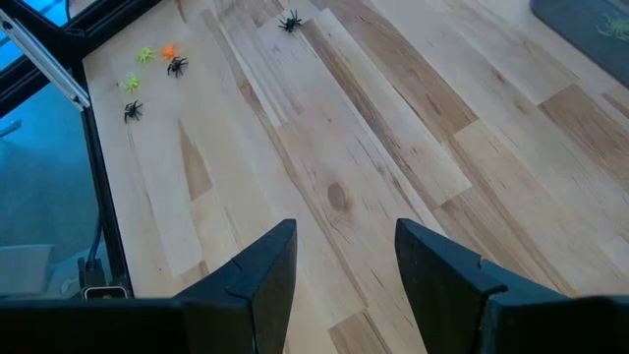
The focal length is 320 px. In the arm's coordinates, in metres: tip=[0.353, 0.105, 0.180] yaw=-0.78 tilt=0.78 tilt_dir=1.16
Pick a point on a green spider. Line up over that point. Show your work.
Green spider: at (612, 25)
Spot straight below the gripper: (406, 270)
Offset right in the picture ≈ 0.197 m
Offset up in the picture ≈ 0.205 m
Picture right, in the arm's axes = (cos(yaw), sin(yaw)) = (cos(-0.78), sin(-0.78)) = (0.711, -0.703)
Picture up, in the arm's axes = (-sin(yaw), cos(yaw)) = (0.703, 0.711)
Move = offset right × picture right + offset up × picture up = 0.197 × (0.711, -0.703) + 0.205 × (0.703, 0.711) = (0.284, 0.007) m
Target = tip + move = (0.353, 0.105) + (0.284, 0.007) = (0.637, 0.112) m
Distance to move = √(0.284² + 0.007²) = 0.284 m
Lined up before moving (within 0.02 m)? 0.284 ≥ 0.02, so no
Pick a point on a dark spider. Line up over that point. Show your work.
Dark spider: at (293, 23)
Spot straight below the gripper: (406, 270)
Offset right in the picture ≈ -0.113 m
Offset up in the picture ≈ 0.306 m
Picture right, in the arm's axes = (cos(yaw), sin(yaw)) = (cos(-0.78), sin(-0.78)) = (0.711, -0.703)
Picture up, in the arm's axes = (-sin(yaw), cos(yaw)) = (0.703, 0.711)
Move = offset right × picture right + offset up × picture up = -0.113 × (0.711, -0.703) + 0.306 × (0.703, 0.711) = (0.135, 0.297) m
Target = tip + move = (0.353, 0.105) + (0.135, 0.297) = (0.488, 0.402) m
Distance to move = √(0.135² + 0.297²) = 0.326 m
Lined up before moving (within 0.02 m)? 0.326 ≥ 0.02, so no
